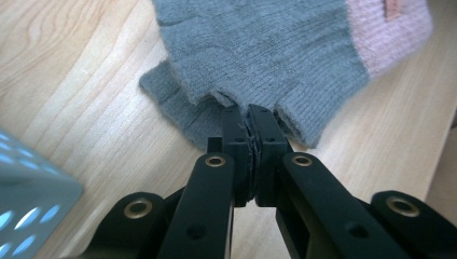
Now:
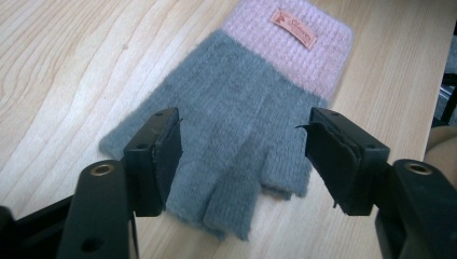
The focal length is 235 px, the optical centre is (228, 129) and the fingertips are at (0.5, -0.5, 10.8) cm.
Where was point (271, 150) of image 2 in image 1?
[299, 86]
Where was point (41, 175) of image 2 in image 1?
[85, 103]
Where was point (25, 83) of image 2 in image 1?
[74, 22]
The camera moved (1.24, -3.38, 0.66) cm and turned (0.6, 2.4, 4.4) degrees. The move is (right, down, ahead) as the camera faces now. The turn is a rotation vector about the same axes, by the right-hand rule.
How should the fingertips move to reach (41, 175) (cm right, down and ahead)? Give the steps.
Match in image 1: (85, 103)
Lens distortion: small
Corrected for the turn = (85, 103) rotated by (-0.6, -2.4, -4.4) degrees = (70, 117)
Parallax in y = 117 − 175 = -58 px
Pixels from centre = 117 − 129 = -12 px
Depth = (focal length × move down − pixels from centre × move ahead) / parallax = (235 × (-3.38) − (-12) × 0.66) / (-58) = (-794.3 − (-7.92)) / (-58) = -786.38 / (-58) = 13.6 cm
Right of the camera ≈ -11.0 cm
Down from the camera ≈ 2.7 cm
Offset = (right, down, depth) − fingertips = (-11.0, 2.7, 13.6) − (0.5, -0.5, 10.8) = (-11.5, 3.2, 2.8) cm
Is that point where the fingertips would close? no
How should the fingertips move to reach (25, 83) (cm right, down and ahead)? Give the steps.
Match in image 1: (74, 22)
Lens distortion: small
Corrected for the turn = (74, 22) rotated by (-0.6, -2.4, -4.4) degrees = (52, 35)
Parallax in y = 35 − 83 = -48 px
Pixels from centre = 35 − 129 = -94 px
Depth = (focal length × move down − pixels from centre × move ahead) / parallax = (235 × (-3.38) − (-94) × 0.66) / (-48) = (-794.3 − (-62.04)) / (-48) = -732.26 / (-48) = 15.3 cm
Right of the camera ≈ -13.4 cm
Down from the camera ≈ -3.0 cm
Offset = (right, down, depth) − fingertips = (-13.4, -3.0, 15.3) − (0.5, -0.5, 10.8) = (-13.9, -2.5, 4.5) cm
Is that point where the fingertips would close? no
